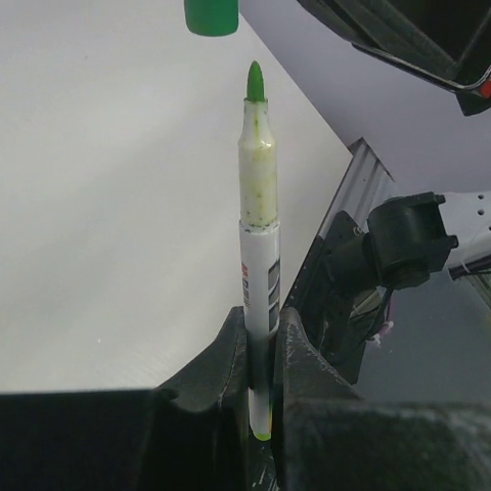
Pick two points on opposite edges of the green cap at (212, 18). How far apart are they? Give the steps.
Real size ≈ 1.1 cm
Edge pixels: (185, 18), (238, 18)
Size in pixels = 238 − 185 = 53 px
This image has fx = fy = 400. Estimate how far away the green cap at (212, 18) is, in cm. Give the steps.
Distance from the camera = focal length × real size / size in pixels = 400 × 1.1 / 53 = 8.3 cm
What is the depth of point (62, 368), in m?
0.259
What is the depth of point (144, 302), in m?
0.316
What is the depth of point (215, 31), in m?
0.080
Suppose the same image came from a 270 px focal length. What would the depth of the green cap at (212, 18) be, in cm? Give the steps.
Distance from the camera = focal length × real size / size in pixels = 270 × 1.1 / 53 = 5.6 cm
